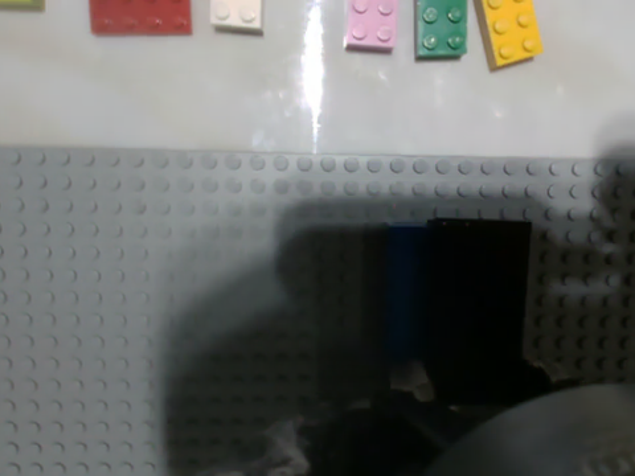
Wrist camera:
Input: Is the point at (58, 446) nearer than 0.16 m to the camera or not? (Y/N)
Output: N
Input: Compute the depth of the point at (553, 332) in camera coordinates. (Unit: meters) Number only.
Output: 0.214
Input: Depth estimate for the point at (199, 321), please. (Unit: meters) Number only.
Output: 0.215
Input: Compute the depth of the point at (7, 317) in camera coordinates. (Unit: meters) Number only.
Output: 0.216
Input: What is the distance between the camera and the point at (328, 356) in meters? Number only.
Output: 0.216
Input: Would you say the point at (311, 341) lies more than 0.1 m from where the camera is? (Y/N)
Output: Y
